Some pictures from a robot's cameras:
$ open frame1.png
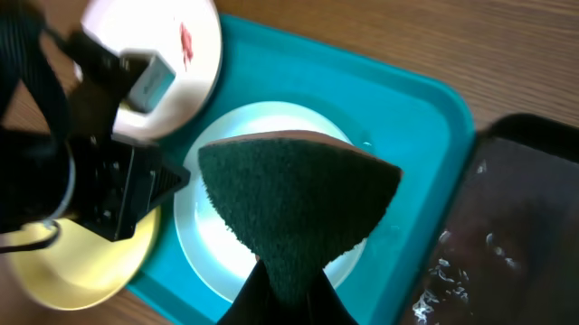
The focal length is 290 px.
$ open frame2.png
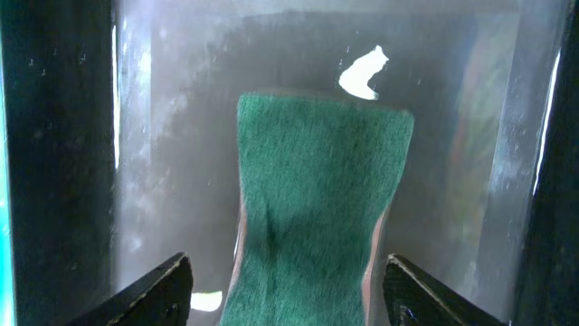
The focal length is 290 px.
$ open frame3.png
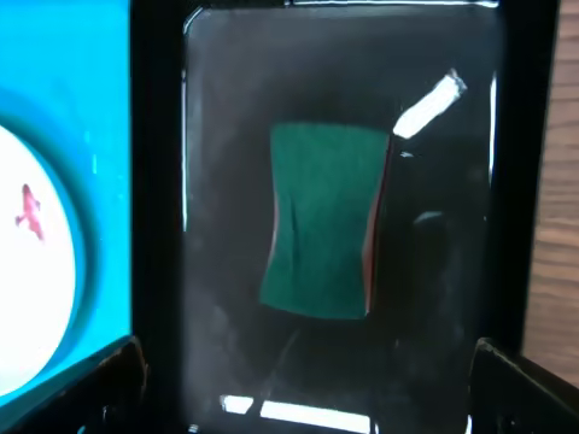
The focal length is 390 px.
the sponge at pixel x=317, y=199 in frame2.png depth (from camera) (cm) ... 9.1
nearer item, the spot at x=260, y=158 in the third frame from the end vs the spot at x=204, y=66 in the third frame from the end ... spot at x=260, y=158 in the third frame from the end
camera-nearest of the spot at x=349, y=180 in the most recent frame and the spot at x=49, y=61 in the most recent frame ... spot at x=349, y=180 in the most recent frame
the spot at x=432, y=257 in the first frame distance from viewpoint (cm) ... 23.9
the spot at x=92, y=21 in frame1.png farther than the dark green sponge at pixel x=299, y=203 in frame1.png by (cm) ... 26.1
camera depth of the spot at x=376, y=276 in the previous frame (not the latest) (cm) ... 12.3
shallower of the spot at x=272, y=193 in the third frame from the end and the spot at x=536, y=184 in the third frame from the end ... spot at x=272, y=193 in the third frame from the end
